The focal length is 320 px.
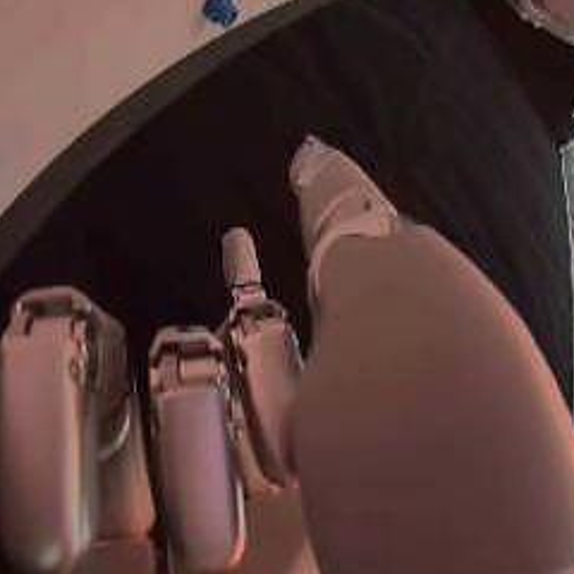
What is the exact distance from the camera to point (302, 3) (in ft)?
1.269

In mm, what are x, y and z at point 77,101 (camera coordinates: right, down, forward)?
(-133, -92, 169)

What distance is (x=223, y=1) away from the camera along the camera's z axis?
8.23 inches

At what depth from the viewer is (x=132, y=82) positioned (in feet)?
0.687

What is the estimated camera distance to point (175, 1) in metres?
0.183

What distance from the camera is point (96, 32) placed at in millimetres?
144

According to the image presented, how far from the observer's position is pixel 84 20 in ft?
0.428

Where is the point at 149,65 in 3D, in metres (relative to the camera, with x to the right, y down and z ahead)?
(-0.106, -0.132, 0.213)

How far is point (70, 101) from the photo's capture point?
16.4cm

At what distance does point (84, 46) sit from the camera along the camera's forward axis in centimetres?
14.4

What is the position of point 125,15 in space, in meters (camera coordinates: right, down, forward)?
(-0.098, -0.126, 0.154)

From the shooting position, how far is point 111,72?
18.0 centimetres
